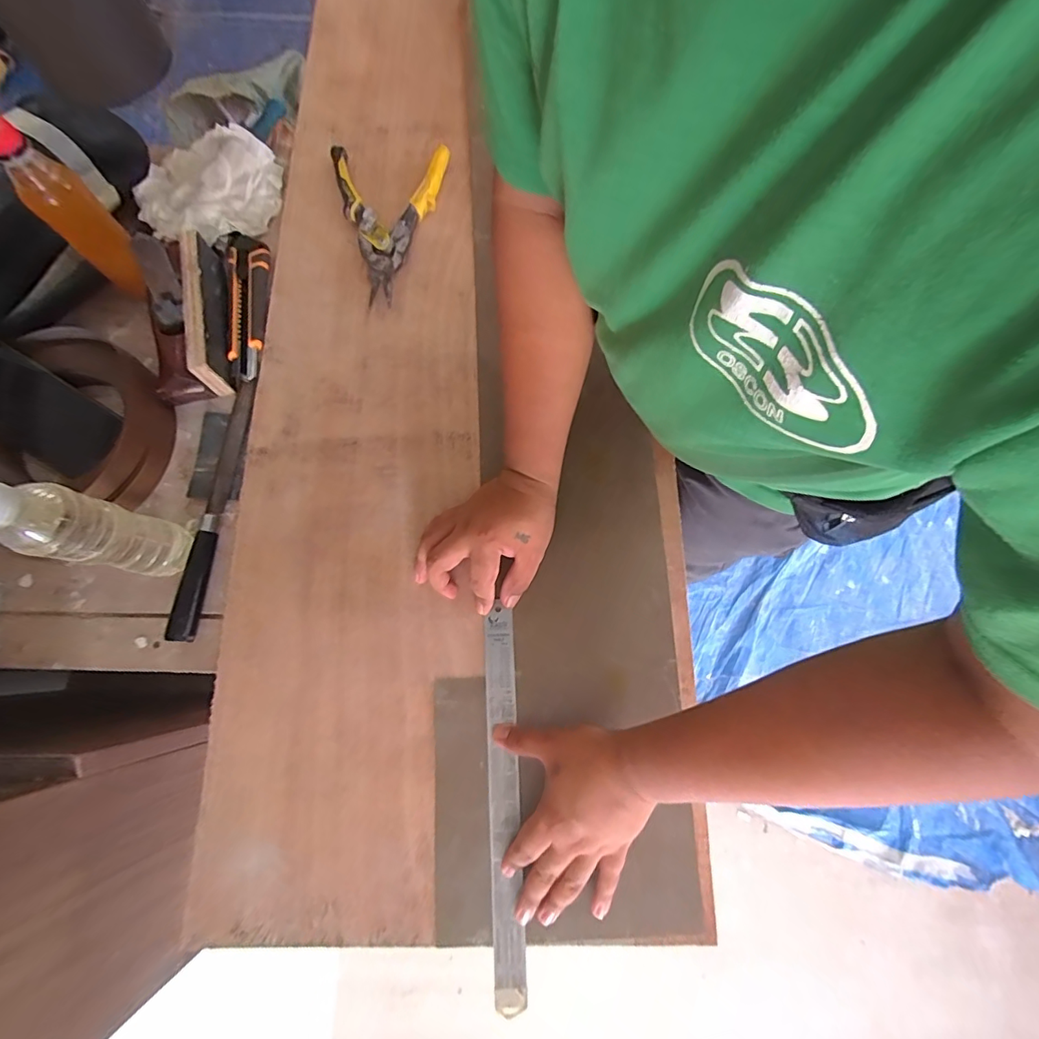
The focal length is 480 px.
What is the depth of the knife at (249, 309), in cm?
55.6
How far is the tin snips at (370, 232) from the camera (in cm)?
57.8
